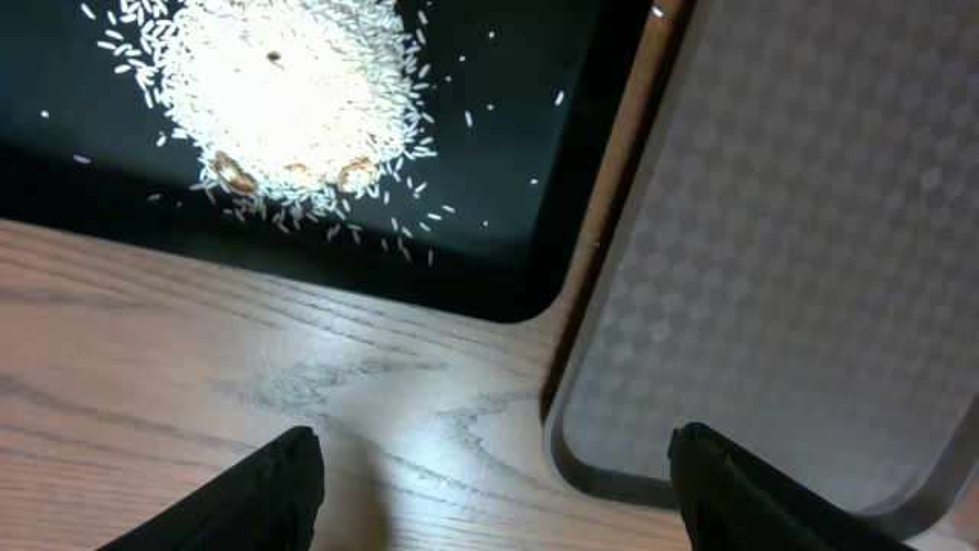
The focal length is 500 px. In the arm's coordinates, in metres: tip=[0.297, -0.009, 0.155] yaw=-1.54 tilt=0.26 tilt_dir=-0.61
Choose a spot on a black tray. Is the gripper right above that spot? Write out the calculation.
Black tray: pixel (562, 46)
Where the gripper would land: (440, 264)
Offset right in the image ≈ 0.057 m
Offset up in the image ≈ 0.103 m
Image right, in the arm's axes = (cos(yaw), sin(yaw)) = (cos(-1.54), sin(-1.54)) = (0.031, -1.000)
Image up, in the arm's axes = (-sin(yaw), cos(yaw)) = (1.000, 0.031)
Move = offset right × image right + offset up × image up = 0.057 × (0.031, -1.000) + 0.103 × (1.000, 0.031) = (0.105, -0.054) m
Target = tip + move = (0.297, -0.009) + (0.105, -0.054) = (0.402, -0.063) m
Length of the move = √(0.105² + (-0.054)²) = 0.118 m
Lined up (within 0.02 m)? 0.118 ≥ 0.02, so no
